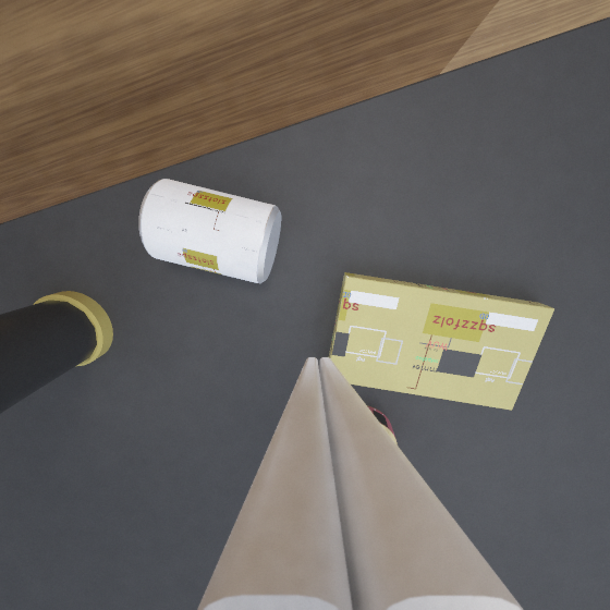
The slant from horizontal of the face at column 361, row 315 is 0°.
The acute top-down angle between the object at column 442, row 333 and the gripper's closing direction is 8°.
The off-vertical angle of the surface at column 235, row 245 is 88°.
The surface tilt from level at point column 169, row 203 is 31°.
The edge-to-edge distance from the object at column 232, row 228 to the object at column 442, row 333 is 7.7 cm.
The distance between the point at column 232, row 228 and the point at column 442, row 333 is 23.5 cm.
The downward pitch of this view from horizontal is 73°.
